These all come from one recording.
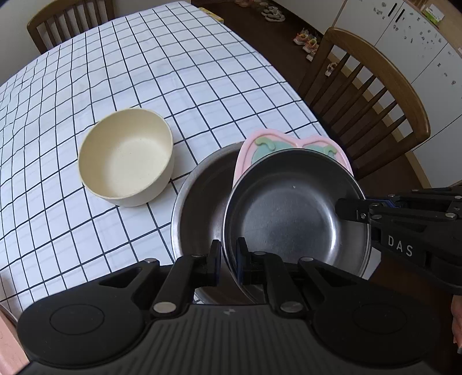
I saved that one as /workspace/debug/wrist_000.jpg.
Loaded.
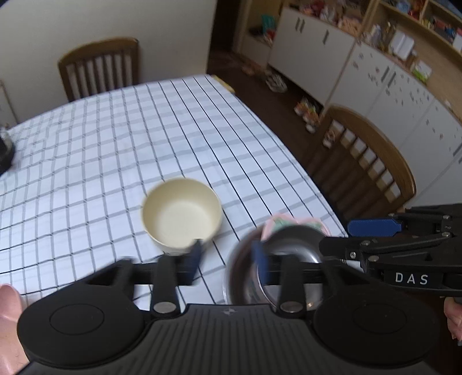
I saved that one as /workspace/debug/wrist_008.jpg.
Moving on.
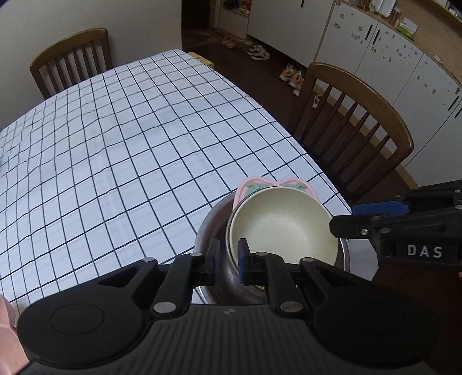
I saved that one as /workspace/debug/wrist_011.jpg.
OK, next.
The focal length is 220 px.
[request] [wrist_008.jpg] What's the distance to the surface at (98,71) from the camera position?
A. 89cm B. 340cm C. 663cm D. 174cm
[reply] A
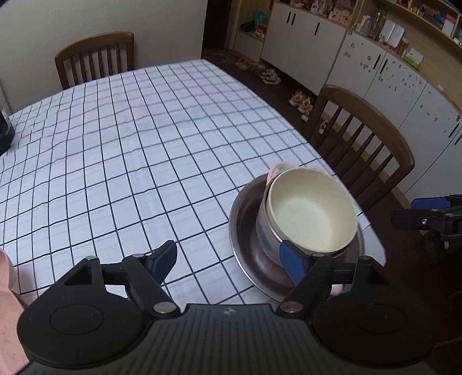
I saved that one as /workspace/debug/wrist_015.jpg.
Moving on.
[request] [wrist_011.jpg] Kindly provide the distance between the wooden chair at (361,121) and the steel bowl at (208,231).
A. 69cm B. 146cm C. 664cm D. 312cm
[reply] A
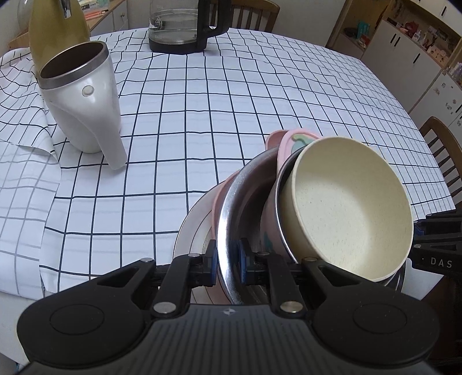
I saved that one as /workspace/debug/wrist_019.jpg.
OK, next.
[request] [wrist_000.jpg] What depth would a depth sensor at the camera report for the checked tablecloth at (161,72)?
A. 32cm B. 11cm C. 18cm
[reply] A
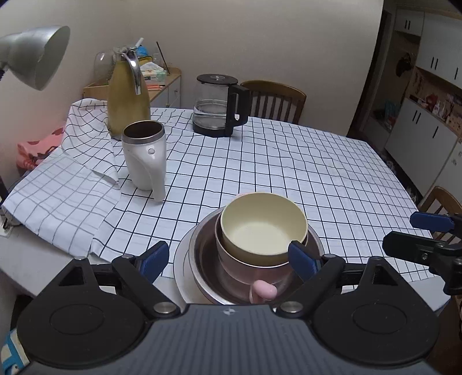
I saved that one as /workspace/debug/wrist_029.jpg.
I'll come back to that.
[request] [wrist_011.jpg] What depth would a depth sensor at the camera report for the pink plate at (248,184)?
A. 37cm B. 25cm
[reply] B
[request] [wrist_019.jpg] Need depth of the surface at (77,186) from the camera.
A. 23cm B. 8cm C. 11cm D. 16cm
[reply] A
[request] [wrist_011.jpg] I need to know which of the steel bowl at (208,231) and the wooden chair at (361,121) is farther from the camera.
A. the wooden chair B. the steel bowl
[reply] A
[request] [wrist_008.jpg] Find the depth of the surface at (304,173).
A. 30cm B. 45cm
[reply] B
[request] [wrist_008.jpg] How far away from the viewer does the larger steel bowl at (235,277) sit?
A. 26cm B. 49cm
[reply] A
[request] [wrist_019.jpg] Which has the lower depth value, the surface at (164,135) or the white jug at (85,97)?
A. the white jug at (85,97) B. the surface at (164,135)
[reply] A
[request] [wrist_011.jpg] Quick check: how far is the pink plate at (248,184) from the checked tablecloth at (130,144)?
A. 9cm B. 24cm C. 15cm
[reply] B
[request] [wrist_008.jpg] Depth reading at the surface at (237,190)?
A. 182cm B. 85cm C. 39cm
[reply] C
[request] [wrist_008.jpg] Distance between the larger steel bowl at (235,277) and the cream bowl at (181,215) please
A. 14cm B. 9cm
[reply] A
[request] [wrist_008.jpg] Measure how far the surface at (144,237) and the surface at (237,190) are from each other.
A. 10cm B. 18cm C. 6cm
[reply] B
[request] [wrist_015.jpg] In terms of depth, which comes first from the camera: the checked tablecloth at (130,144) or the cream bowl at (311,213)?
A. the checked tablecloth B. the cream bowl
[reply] B
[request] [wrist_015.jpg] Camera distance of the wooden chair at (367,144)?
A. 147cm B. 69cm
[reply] B
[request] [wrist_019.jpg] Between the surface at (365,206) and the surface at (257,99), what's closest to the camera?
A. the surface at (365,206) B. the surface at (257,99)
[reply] A
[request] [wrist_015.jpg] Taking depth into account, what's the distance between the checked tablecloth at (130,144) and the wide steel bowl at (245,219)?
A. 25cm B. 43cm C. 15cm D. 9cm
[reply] A
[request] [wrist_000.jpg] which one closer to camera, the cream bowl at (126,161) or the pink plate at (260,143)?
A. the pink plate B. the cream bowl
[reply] A
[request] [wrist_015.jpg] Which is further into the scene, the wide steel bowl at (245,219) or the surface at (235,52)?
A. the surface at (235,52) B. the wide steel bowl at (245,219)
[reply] A
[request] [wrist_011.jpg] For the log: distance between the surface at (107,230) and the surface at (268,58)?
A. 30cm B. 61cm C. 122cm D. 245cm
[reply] D
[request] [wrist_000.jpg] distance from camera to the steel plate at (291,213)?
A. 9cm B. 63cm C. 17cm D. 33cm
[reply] C
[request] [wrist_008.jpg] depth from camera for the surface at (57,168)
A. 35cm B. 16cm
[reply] A
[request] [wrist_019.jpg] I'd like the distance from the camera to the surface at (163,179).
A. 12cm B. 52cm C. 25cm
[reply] C
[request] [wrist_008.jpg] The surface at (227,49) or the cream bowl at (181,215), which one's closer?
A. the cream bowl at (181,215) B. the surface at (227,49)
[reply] A
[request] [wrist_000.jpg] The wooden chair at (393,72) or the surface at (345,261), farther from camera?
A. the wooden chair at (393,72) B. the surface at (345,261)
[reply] A
